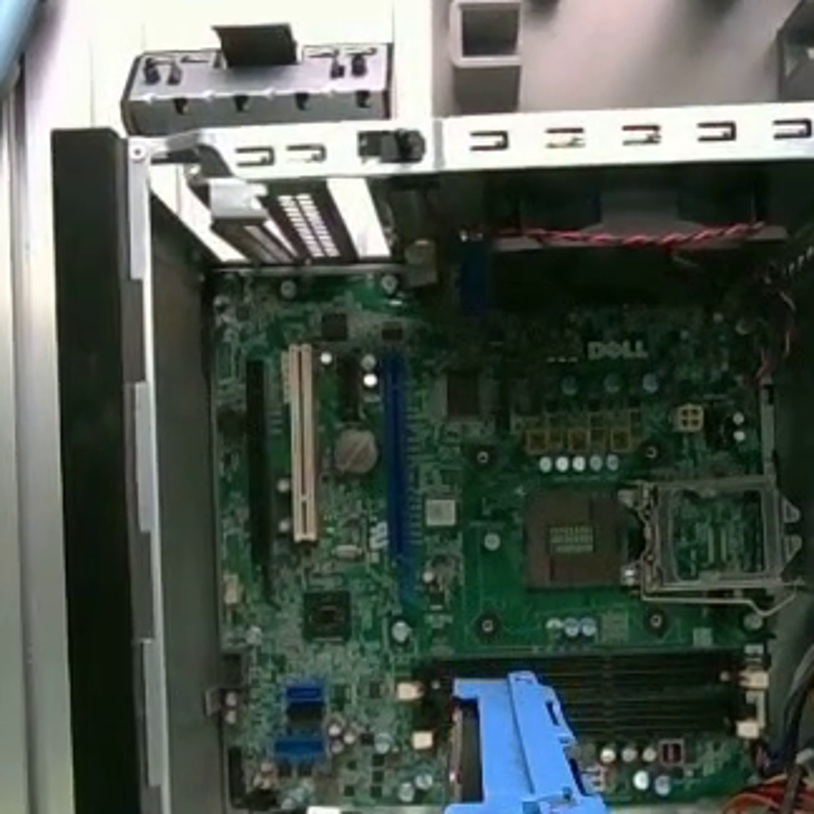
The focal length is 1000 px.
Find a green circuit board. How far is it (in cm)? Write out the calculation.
Position in the image: (466, 491)
Opposite edges: (221, 540), (771, 535)
Apparent size = sqrt((771 - 221)**2 + (540 - 535)**2) = 550 px
Physical size ~ 24.2 cm
Depth = focal length * physical size / apparent size = 1000 * 24.2 / 550 = 44.0 cm
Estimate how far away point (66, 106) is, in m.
0.462
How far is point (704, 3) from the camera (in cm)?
45.2
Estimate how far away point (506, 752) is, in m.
0.185
